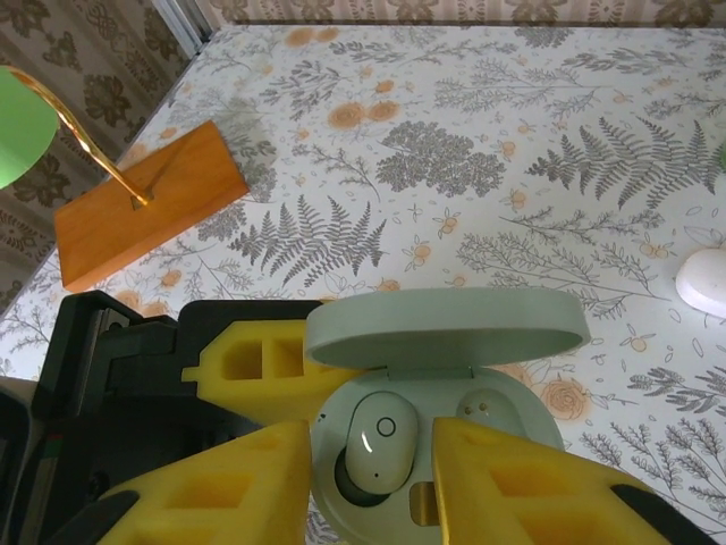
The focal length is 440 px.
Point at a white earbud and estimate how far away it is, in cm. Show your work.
Pixel: (380, 443)
Endpoints: (373, 493), (389, 392)
Size in pixels = √((389 - 373)² + (493 - 392)²) = 102 px
Real size ≈ 2.1 cm
Depth = focal length × real size / size in pixels = 440 × 2.1 / 102 = 9.1 cm
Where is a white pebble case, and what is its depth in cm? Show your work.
Pixel: (706, 279)
Endpoints: (701, 250), (701, 309)
Size in pixels = 309 - 250 = 59 px
Real size ≈ 4.0 cm
Depth = focal length × real size / size in pixels = 440 × 4.0 / 59 = 29.8 cm
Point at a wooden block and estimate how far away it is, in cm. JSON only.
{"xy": [148, 216], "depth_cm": 46.5}
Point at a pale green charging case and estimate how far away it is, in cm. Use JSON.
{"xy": [448, 330], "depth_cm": 7.7}
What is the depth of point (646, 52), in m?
0.42
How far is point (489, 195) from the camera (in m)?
0.39
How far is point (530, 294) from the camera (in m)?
0.08
